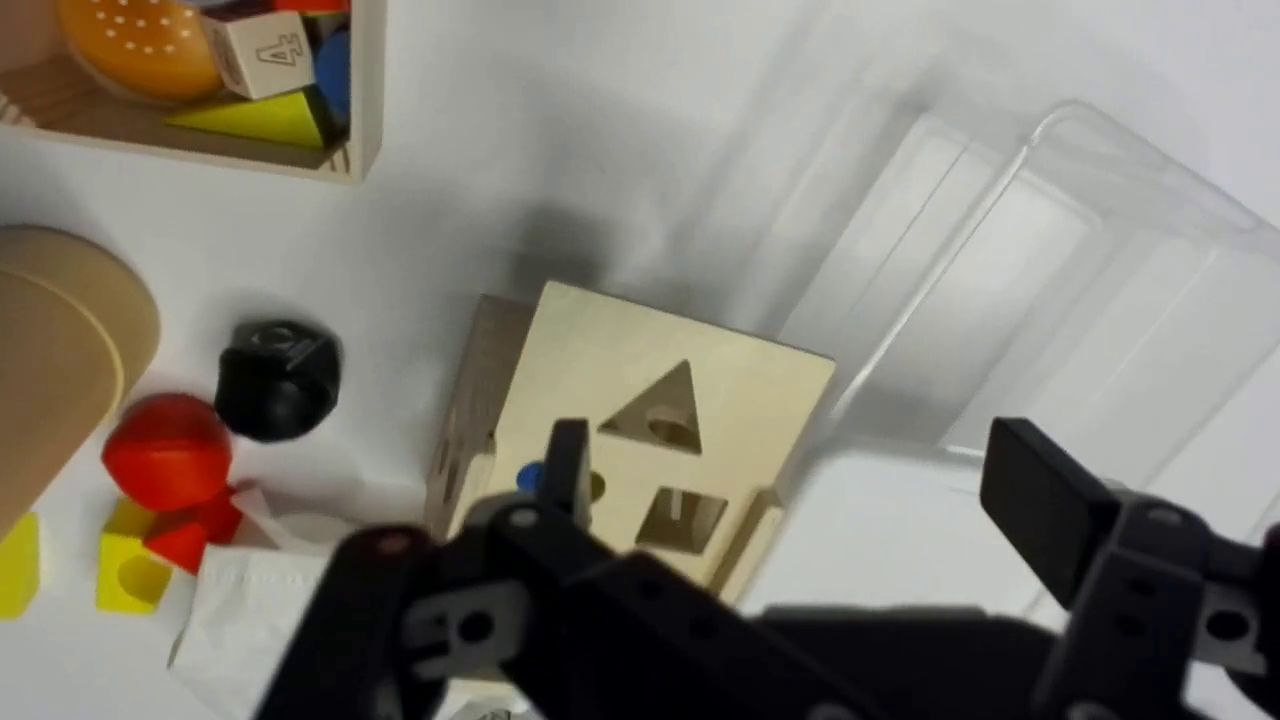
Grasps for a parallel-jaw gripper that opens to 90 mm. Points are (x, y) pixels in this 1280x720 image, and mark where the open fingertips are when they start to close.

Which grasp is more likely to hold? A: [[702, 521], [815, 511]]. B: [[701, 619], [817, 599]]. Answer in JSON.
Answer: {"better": "A", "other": "misses"}

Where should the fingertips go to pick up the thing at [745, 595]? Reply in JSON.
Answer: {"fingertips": [[703, 551], [789, 534]]}

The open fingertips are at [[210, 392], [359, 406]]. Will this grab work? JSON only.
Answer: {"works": true}

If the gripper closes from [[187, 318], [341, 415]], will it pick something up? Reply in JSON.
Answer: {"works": false, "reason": "blocked"}

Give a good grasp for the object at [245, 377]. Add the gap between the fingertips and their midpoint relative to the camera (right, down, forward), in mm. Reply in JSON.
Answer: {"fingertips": [[212, 372], [355, 394]], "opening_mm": 70, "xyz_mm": [-191, 11, 389]}

